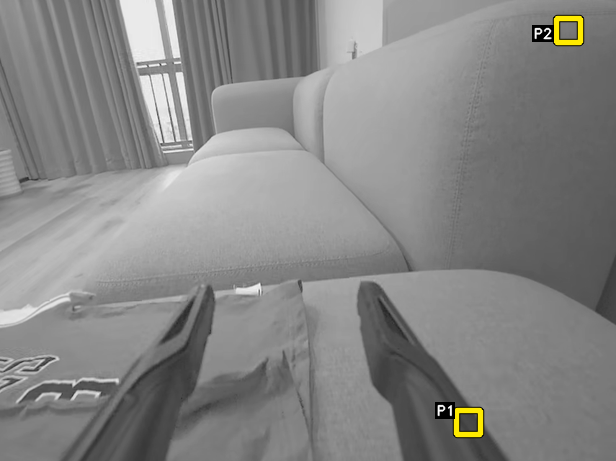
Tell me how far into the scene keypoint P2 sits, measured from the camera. approximately 465mm
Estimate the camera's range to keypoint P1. approximately 64mm
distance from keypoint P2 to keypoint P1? approximately 566mm
